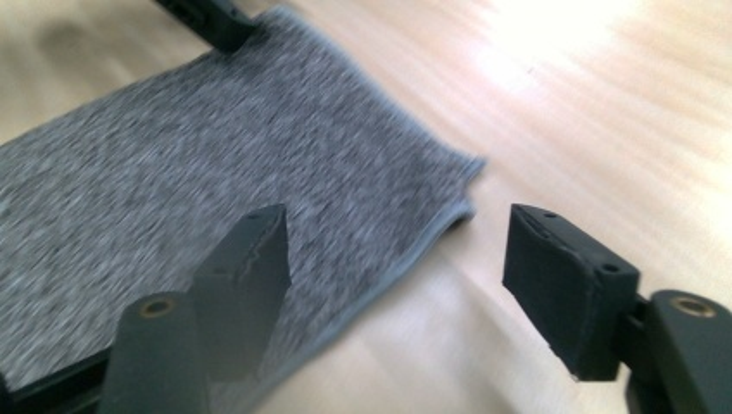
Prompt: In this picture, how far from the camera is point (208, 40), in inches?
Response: 7.1

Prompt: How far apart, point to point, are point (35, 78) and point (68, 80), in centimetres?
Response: 1.9

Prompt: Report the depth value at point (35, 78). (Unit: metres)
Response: 0.201

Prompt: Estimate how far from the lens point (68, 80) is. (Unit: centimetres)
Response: 19.9

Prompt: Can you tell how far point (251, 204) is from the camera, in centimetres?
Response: 14.5

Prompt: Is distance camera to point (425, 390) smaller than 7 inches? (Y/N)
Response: Y

